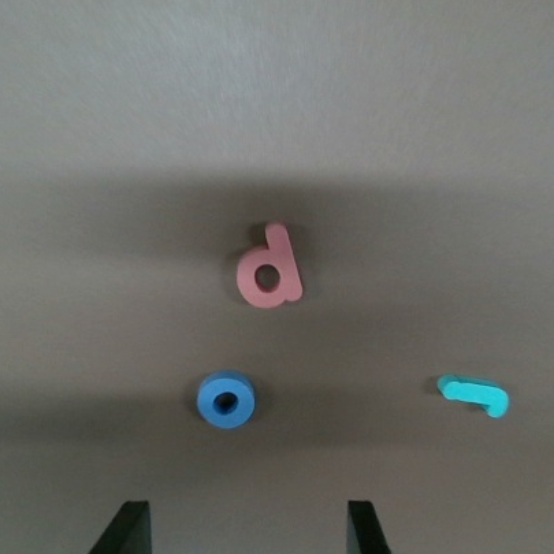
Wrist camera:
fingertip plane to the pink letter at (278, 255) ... 56 mm.
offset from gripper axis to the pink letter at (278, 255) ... Right by 9 mm, then up by 86 mm.
